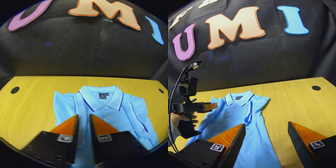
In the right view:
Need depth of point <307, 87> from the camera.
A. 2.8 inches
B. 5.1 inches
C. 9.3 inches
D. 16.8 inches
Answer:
D
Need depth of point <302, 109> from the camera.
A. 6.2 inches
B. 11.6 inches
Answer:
B
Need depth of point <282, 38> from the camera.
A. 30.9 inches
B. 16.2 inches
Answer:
B
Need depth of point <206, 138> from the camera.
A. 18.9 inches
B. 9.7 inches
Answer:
B
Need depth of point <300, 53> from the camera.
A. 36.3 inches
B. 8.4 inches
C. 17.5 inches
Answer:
C
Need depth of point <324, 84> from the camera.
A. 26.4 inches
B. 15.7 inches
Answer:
B
